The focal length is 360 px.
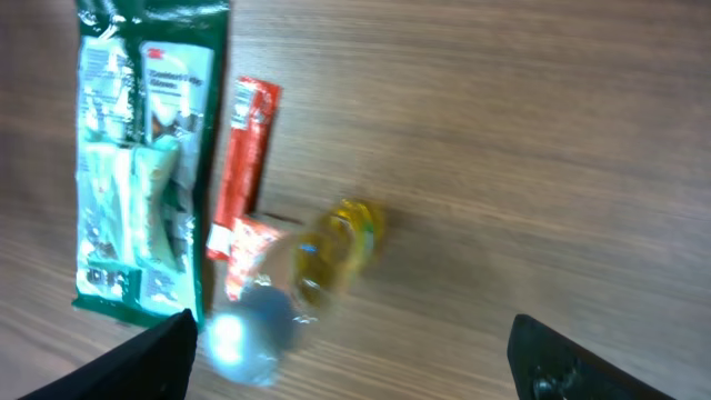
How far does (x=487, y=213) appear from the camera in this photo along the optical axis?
10.04 inches

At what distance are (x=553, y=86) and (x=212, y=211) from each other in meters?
0.28

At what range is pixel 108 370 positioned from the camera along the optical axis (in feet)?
0.21

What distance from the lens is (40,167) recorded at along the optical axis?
35.9 centimetres

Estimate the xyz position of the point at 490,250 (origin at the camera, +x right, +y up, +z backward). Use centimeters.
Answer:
(10.0, -3.7, -25.9)

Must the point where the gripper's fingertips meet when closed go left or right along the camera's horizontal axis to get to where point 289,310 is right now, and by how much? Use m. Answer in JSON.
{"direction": "left", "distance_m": 0.025}

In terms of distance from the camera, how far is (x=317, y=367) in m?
0.31

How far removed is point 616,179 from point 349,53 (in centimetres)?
19.8

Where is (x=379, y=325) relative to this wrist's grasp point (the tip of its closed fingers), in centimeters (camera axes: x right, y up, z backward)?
(2.2, -6.7, -19.6)

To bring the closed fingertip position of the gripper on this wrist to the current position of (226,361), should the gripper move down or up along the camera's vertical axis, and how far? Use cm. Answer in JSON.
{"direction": "down", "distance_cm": 2.4}

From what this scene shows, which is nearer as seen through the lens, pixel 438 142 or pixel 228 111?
pixel 438 142

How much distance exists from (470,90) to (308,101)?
118mm

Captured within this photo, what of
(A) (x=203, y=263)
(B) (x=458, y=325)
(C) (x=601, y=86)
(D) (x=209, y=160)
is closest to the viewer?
(C) (x=601, y=86)

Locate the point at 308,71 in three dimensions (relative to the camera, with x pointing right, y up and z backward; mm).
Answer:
(-33, 96, -271)

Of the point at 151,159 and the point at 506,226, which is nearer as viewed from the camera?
the point at 506,226

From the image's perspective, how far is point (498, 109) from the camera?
24.2 cm

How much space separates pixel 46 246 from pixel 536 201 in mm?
469

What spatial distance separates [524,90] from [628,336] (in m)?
0.18

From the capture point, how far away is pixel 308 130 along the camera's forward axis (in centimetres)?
27.9

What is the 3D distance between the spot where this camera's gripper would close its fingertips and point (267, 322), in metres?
0.05

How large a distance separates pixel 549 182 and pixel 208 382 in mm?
351

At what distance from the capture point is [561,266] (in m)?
0.25

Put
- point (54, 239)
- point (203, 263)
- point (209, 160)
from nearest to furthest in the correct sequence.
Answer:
point (209, 160) → point (203, 263) → point (54, 239)

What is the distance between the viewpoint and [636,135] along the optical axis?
0.22 metres

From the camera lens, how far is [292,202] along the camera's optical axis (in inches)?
11.52

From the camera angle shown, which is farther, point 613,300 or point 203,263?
point 203,263

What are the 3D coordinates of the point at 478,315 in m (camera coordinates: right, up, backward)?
(0.095, -0.087, -0.269)
